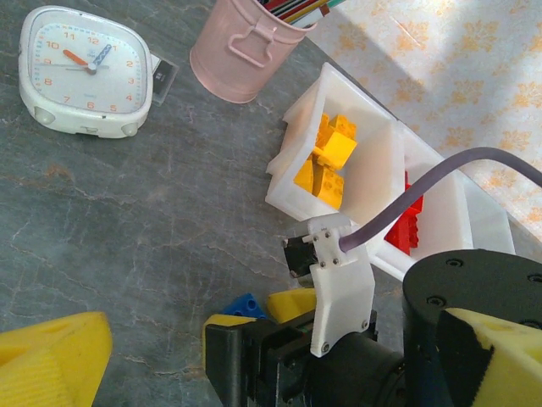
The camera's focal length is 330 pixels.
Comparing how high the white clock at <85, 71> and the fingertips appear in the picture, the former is higher.
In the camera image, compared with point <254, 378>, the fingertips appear higher.
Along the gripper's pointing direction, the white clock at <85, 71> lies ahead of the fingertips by 0.205 m.
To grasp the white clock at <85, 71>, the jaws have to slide left.
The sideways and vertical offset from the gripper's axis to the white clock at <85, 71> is 0.145 m to the left and 0.053 m up.
